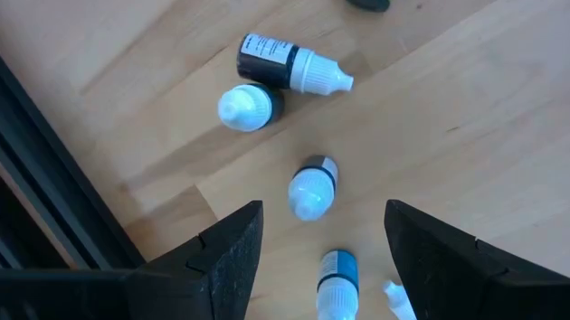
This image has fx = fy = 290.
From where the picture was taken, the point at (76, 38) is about 15.1 cm away.
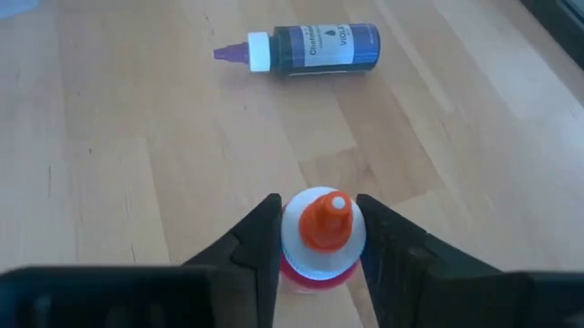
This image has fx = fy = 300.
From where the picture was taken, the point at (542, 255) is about 19.6 cm away.
